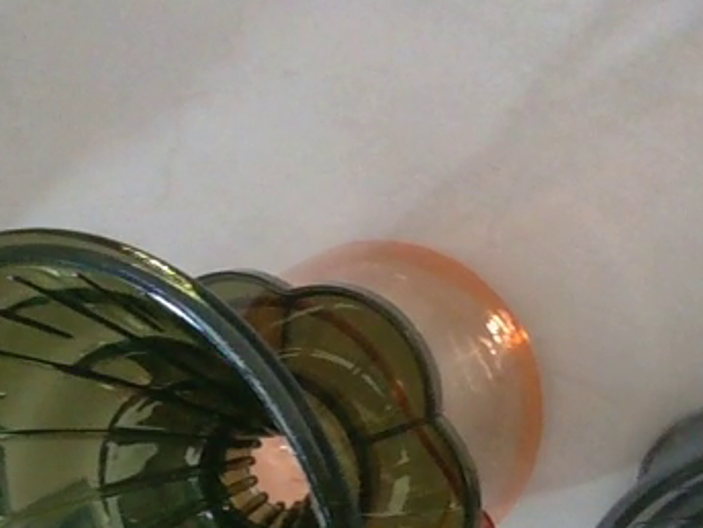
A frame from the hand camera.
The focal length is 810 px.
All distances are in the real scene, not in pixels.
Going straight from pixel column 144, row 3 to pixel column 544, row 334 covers 0.19 m.
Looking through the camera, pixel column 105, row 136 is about 0.32 m away.
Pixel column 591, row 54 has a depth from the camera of 0.25 m.
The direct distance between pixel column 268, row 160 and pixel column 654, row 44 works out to 0.13 m.
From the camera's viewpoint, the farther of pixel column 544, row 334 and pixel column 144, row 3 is pixel column 144, row 3.
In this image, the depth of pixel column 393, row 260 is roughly 0.27 m.
